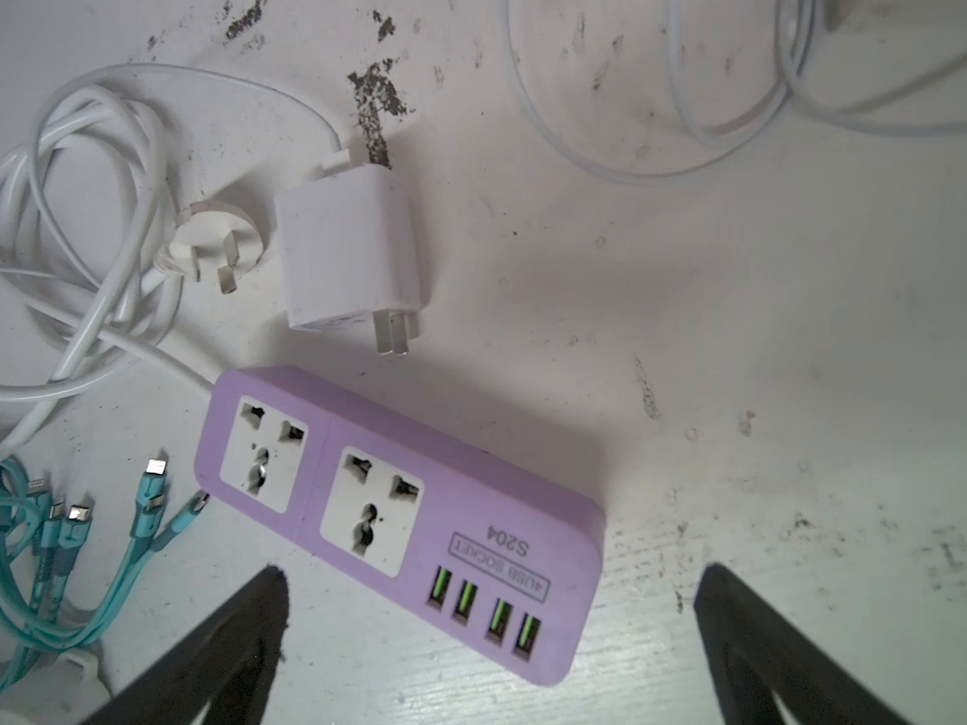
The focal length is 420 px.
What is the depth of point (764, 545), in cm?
14.0
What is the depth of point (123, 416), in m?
0.222
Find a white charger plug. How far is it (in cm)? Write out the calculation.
Position in the image: (346, 235)
Edges: (284, 272), (416, 255)
Size in pixels = √((416 - 284)² + (272 - 255)²) = 133 px
Real size ≈ 5.1 cm
Depth = focal length · real size / size in pixels = 420 · 5.1 / 133 = 16.1 cm
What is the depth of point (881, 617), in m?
0.130
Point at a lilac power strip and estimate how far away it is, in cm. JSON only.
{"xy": [461, 535], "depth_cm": 13.6}
